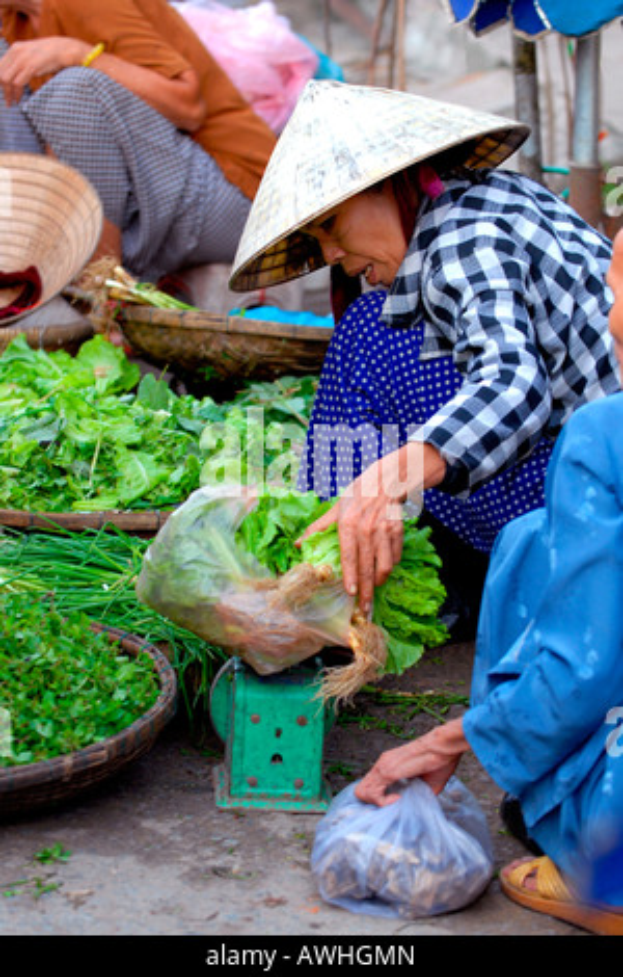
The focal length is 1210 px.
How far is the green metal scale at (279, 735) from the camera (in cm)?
227.7
